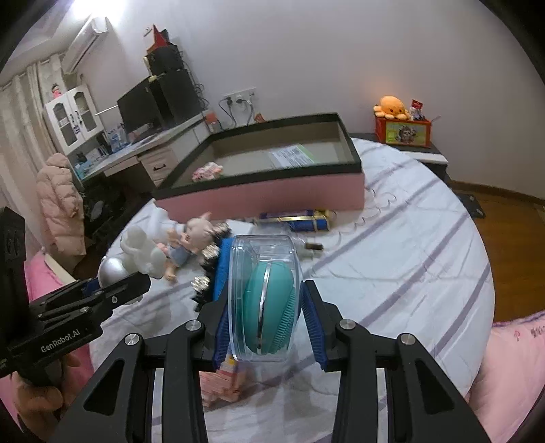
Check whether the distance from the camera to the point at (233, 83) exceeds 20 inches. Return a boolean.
True
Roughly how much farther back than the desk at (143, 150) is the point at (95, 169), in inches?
It's 14.1 inches farther away.
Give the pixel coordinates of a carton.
(296, 218)
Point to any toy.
(207, 171)
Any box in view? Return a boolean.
True
